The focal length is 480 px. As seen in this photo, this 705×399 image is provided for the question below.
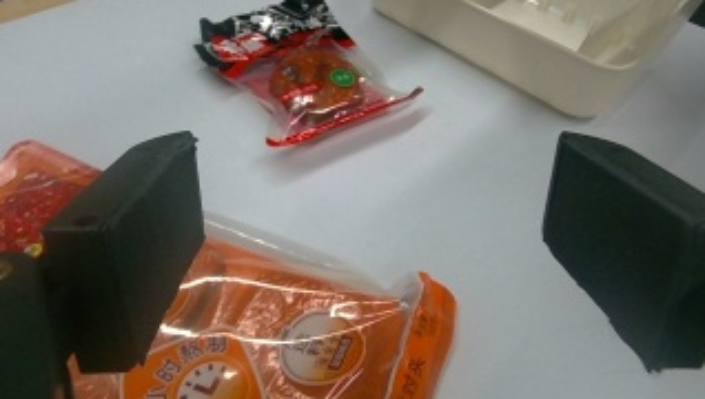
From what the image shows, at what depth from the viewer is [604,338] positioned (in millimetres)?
239

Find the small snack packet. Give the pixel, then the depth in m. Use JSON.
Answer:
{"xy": [313, 72], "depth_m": 0.319}

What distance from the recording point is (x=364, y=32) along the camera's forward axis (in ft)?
1.30

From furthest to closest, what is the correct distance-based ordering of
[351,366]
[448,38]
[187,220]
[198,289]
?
[448,38], [198,289], [351,366], [187,220]

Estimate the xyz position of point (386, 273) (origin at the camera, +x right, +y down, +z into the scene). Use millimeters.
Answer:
(18, 38, 250)

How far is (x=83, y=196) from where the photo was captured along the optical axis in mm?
77

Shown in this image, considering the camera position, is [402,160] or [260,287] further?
[402,160]

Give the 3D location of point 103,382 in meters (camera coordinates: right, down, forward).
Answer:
(-0.095, 0.070, 0.184)

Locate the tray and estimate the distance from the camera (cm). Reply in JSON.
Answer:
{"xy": [586, 83], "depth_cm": 31.3}

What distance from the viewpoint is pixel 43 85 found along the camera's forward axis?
320 millimetres

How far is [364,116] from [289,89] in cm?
5.1

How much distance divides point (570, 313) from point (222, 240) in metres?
0.18

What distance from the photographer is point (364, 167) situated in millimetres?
297

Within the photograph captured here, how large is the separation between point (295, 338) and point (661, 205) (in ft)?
0.51

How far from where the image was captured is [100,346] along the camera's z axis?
7.4 centimetres

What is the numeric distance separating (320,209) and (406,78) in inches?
5.59

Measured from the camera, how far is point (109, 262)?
0.229ft

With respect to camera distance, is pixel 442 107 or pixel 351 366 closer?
pixel 351 366

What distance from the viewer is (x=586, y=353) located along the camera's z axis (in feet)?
0.76
